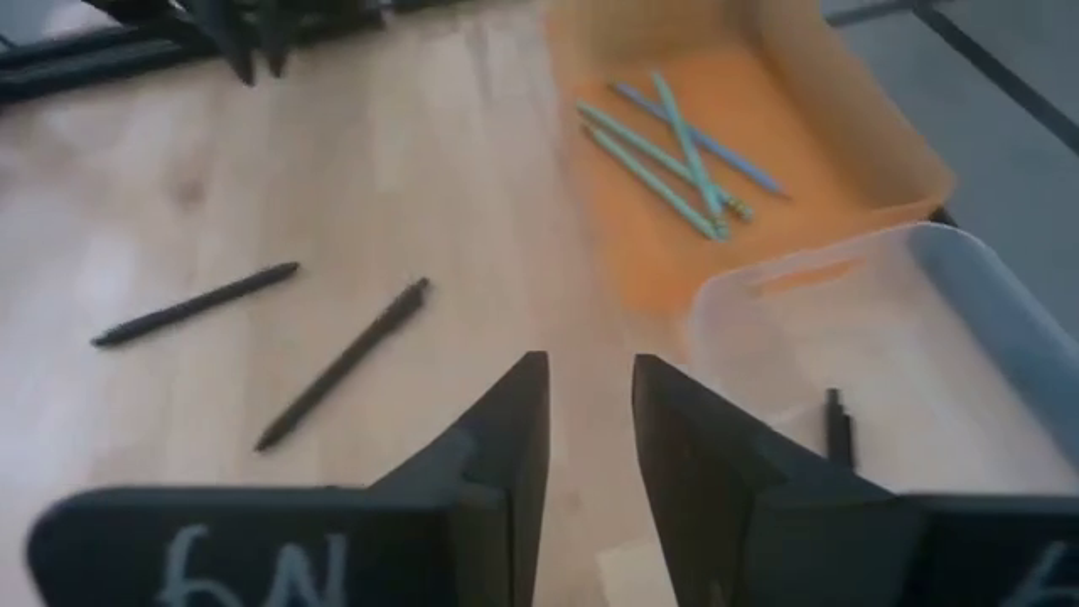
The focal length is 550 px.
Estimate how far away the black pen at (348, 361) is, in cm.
33.9
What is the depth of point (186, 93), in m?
0.547
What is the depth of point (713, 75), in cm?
46.6
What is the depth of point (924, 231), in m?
0.331
